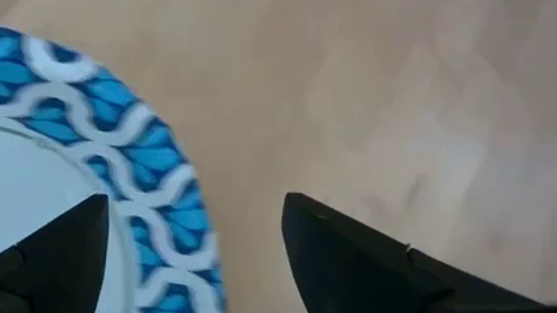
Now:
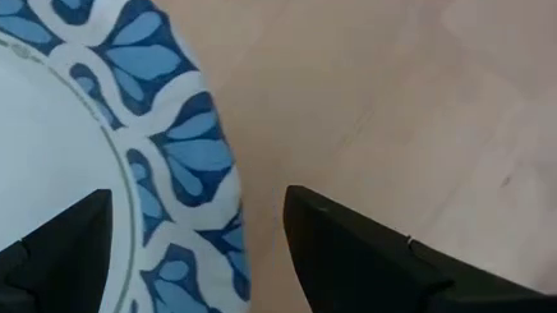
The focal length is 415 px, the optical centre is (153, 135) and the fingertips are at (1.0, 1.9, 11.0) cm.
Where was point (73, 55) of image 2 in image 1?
[93, 149]
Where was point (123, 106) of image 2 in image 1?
[132, 186]
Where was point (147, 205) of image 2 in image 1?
[144, 256]
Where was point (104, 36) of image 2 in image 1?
[126, 139]
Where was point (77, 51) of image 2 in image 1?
[98, 147]
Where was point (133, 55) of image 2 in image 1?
[149, 154]
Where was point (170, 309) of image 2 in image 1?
out of view
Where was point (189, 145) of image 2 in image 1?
[186, 212]
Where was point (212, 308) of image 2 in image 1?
out of view
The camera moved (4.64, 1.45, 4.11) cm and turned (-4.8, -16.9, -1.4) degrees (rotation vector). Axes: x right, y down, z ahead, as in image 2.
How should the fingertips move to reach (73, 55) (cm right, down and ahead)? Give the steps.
Same point in image 1: (93, 149)
Lens distortion: small
With the camera's turn undone = (93, 149) rotated by (4.8, 16.9, 1.4) degrees = (216, 114)
Shift in x = 216 - 73 = 143 px
Pixels from centre = 216 - 153 = 63 px
Depth = (focal length × move right - pixels from centre × move ahead) / shift = (415 × 4.64 - 63 × 4.11) / 143 = (1925.6 - 258.93) / 143 = 1666.67 / 143 = 11.7 cm
Right of the camera = (x - centre x) × depth / focal length = (73 - 153) × 11.7 / 415 = -2.3 cm
Down from the camera = (y - centre y) × depth / focal length = (55 - 135) × 11.7 / 415 = -2.3 cm
From the fingertips = (right, down, depth) - fingertips = (-2.3, -2.3, 11.7) - (1.0, 1.9, 11.0) = (-3.3, -4.2, 0.7) cm
Between the fingers? no
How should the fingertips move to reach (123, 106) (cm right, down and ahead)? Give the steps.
Same point in image 1: (132, 186)
Lens distortion: small
With the camera's turn undone = (132, 186) rotated by (4.8, 16.9, 1.4) degrees = (255, 153)
Shift in x = 255 - 123 = 132 px
Pixels from centre = 255 - 153 = 102 px
Depth = (focal length × move right - pixels from centre × move ahead) / shift = (415 × 4.64 - 102 × 4.11) / 132 = (1925.6 - 419.22) / 132 = 1506.38 / 132 = 11.4 cm
Right of the camera = (x - centre x) × depth / focal length = (123 - 153) × 11.4 / 415 = -0.8 cm
Down from the camera = (y - centre y) × depth / focal length = (106 - 135) × 11.4 / 415 = -0.8 cm
From the fingertips = (right, down, depth) - fingertips = (-0.8, -0.8, 11.4) - (1.0, 1.9, 11.0) = (-1.8, -2.7, 0.4) cm
Between the fingers? no
